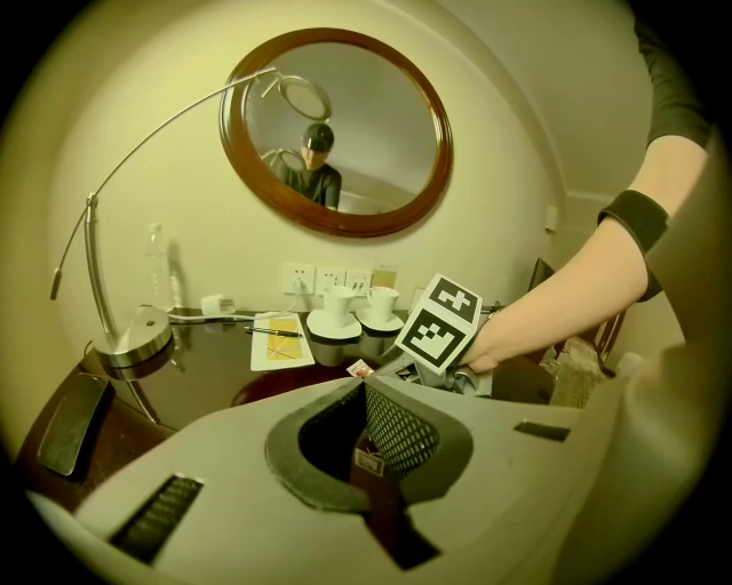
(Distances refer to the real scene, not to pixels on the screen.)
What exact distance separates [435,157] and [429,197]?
0.175 metres

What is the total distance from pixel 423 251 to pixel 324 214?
403mm

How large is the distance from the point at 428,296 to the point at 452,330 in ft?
0.138

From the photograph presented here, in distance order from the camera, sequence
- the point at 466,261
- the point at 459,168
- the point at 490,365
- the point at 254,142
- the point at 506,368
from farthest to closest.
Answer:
the point at 466,261 → the point at 459,168 → the point at 506,368 → the point at 254,142 → the point at 490,365

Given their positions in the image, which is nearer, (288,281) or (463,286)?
(288,281)

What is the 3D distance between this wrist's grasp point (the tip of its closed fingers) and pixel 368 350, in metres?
0.287

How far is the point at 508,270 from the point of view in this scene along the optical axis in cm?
103.9

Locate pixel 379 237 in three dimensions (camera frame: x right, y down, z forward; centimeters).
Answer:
(5.5, -16.6, 55.1)

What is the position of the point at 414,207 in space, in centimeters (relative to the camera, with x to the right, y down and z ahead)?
(18.0, -27.7, 55.1)

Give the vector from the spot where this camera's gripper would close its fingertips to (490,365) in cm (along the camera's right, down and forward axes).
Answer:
(15.8, 4.8, 7.5)

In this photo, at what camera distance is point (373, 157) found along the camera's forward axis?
0.455 metres

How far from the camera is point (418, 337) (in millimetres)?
178

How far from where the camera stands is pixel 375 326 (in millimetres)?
481

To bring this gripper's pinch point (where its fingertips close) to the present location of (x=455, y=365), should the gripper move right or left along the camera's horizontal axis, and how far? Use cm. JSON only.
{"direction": "right", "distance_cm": 11.2}

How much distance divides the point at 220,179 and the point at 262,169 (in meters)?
0.114

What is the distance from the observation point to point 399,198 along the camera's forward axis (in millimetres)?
528

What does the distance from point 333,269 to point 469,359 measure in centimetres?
42.3

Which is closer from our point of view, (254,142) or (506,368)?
(254,142)

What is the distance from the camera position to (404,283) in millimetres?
651

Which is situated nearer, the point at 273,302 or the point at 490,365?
the point at 490,365

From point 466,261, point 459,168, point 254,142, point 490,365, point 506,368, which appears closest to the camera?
point 490,365

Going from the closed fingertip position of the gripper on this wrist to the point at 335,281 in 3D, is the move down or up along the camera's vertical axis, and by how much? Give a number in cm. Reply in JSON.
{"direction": "up", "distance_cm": 7.2}

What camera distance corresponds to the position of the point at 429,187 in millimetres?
556

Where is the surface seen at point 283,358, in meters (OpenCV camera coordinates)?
(-0.152, 0.136, 0.302)

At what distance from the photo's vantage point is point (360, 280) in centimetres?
56.7

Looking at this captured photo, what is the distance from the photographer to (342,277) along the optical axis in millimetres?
535

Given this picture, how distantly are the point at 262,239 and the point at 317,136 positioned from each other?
0.320 metres
